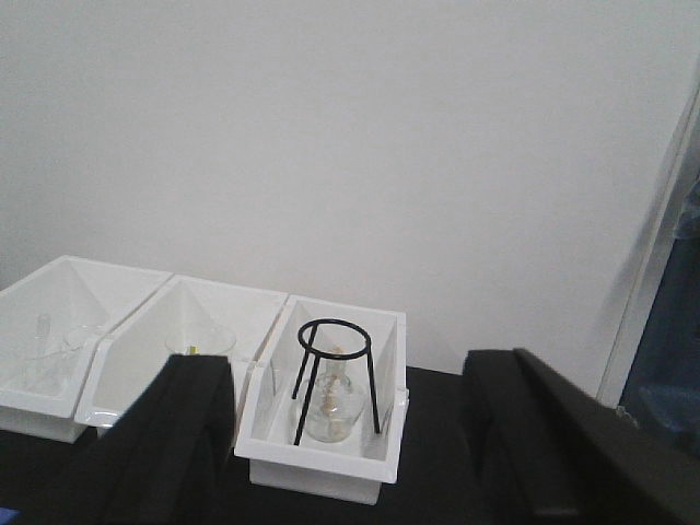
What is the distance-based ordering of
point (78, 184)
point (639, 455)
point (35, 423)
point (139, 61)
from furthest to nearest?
1. point (78, 184)
2. point (139, 61)
3. point (35, 423)
4. point (639, 455)

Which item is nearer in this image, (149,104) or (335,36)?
(335,36)

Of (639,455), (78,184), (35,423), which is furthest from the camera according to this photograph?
(78,184)

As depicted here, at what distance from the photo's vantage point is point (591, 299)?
0.735 metres

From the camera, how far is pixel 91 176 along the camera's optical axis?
0.763m

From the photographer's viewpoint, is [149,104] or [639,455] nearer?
[639,455]

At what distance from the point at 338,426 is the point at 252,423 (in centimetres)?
12.4

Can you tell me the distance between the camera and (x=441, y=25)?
0.649 meters

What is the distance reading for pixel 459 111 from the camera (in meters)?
0.677

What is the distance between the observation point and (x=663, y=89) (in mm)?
643

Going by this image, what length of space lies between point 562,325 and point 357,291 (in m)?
0.287

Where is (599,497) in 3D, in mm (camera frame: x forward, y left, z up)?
(75, -34, -34)

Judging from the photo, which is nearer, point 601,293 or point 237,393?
point 237,393

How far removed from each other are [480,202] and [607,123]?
17.6cm

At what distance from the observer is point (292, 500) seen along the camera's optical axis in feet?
1.772

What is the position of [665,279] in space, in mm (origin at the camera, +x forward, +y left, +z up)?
(693, -400, -41)

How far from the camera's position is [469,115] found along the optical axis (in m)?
0.677

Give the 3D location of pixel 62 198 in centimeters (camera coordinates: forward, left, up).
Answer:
(77.9, 41.0, 6.9)

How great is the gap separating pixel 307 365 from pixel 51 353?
12.58 inches

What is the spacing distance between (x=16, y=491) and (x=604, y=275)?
2.324ft

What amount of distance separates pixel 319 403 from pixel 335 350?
0.069 m

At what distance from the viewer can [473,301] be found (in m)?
0.755

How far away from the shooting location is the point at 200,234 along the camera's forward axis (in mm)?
772
